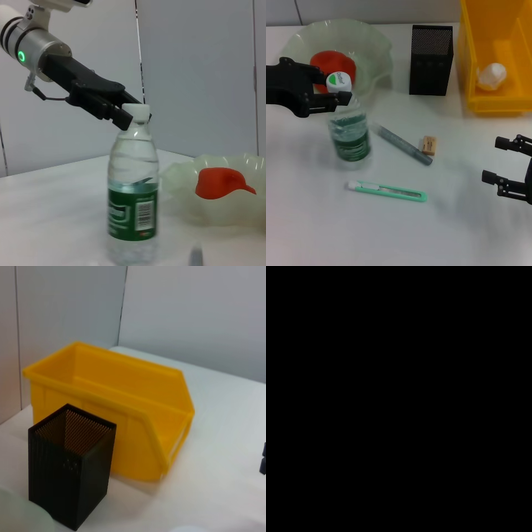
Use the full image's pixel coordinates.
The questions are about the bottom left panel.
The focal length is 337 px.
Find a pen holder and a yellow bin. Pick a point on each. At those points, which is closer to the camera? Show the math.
Pen holder: at (71, 471), depth ≈ 34.8 cm
Yellow bin: at (112, 404), depth ≈ 40.6 cm
Depths: 34.8 < 40.6
Closer: pen holder
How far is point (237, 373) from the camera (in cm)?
89.1
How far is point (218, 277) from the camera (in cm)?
79.0
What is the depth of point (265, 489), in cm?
47.6
